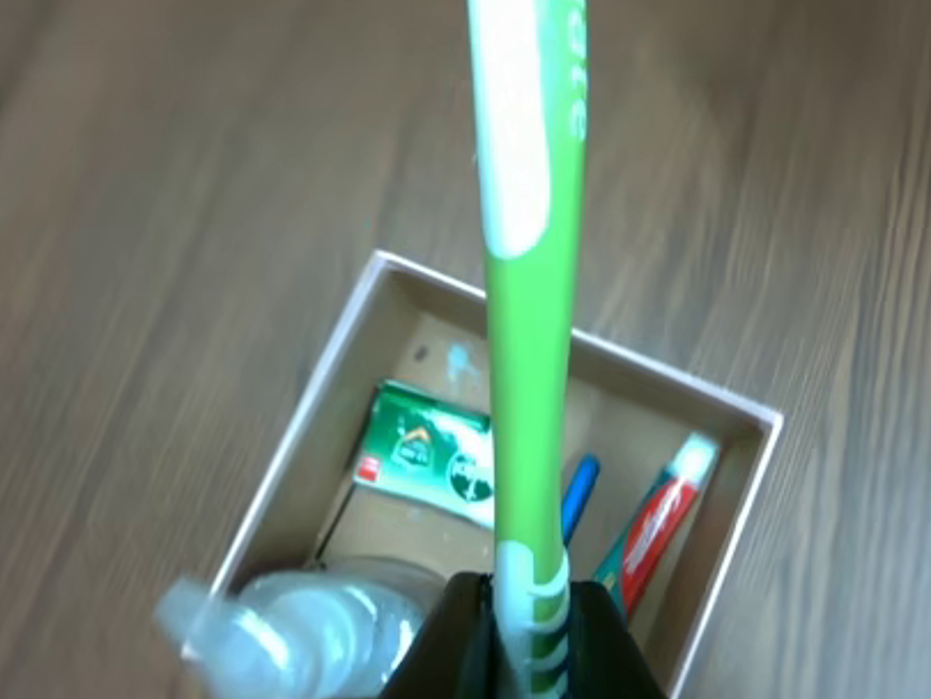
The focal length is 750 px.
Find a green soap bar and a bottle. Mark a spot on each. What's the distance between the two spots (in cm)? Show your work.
Green soap bar: at (421, 461), depth ≈ 38.0 cm
Bottle: at (295, 644), depth ≈ 24.6 cm
Difference across the image ≈ 4.8 cm
Depth difference = 38.0 - 24.6 = 13.4 cm
Straight-line distance = √(difference across the image² + depth difference²) = √(4.8² + 13.4²) = 14.2 cm
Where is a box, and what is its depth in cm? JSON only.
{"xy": [357, 511], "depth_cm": 40.4}
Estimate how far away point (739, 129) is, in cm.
43.5
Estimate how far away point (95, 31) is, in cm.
47.6
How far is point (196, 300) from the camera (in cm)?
43.6
